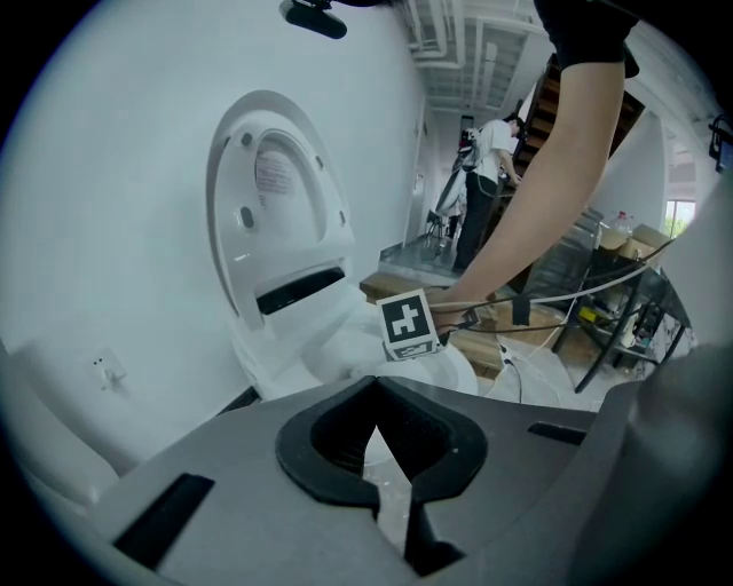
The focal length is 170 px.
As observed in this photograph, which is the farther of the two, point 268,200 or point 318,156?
point 318,156

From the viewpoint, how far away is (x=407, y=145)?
1.514m

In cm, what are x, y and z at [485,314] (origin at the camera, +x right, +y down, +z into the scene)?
(81.1, 16.5, 108.0)

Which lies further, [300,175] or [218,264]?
[300,175]

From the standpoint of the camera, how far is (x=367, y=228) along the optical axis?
4.031 ft

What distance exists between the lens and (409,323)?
0.212 meters

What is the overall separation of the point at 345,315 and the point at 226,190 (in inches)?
16.66

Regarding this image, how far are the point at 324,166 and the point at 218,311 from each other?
539 millimetres

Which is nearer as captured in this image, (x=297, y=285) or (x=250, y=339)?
(x=250, y=339)

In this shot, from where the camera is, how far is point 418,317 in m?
0.211

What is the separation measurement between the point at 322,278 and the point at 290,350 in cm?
22.0

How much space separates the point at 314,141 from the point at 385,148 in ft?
3.270

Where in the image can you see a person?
[498, 148]

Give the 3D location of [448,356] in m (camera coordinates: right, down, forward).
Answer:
(0.203, 0.170, 0.408)

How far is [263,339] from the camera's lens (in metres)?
0.318

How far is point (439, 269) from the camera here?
161.3cm

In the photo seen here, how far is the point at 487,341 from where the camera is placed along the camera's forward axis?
0.951 meters

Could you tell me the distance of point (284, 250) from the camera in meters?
0.333
